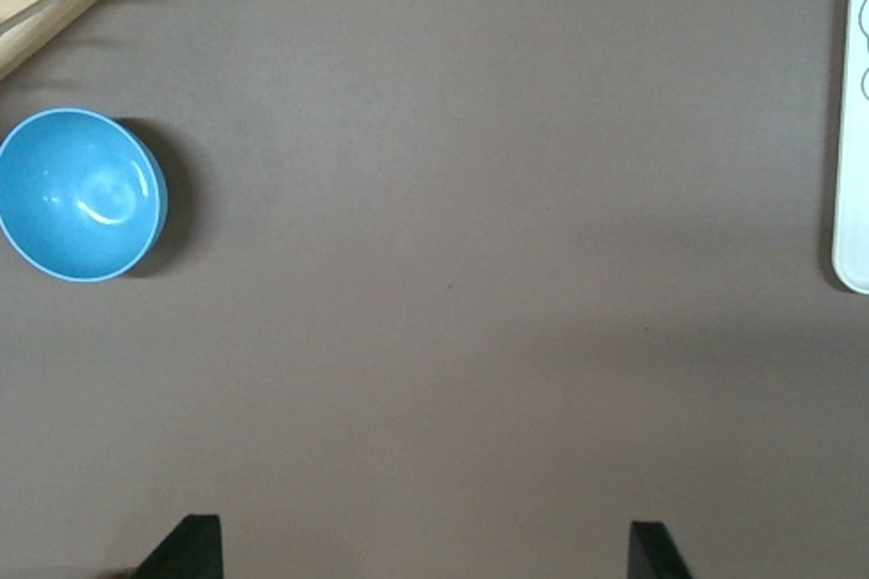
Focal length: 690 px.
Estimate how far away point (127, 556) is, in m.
0.647
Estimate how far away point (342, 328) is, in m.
0.602
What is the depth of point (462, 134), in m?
0.570
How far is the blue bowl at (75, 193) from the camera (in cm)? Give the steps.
Actual size: about 13.2 cm
Opposite edges: (19, 252), (134, 136)
Size in pixels = sqrt((134 - 19)^2 + (252 - 136)^2) = 163 px
Depth = focal length * actual size / size in pixels = 690 * 13.2 / 163 = 55.9 cm
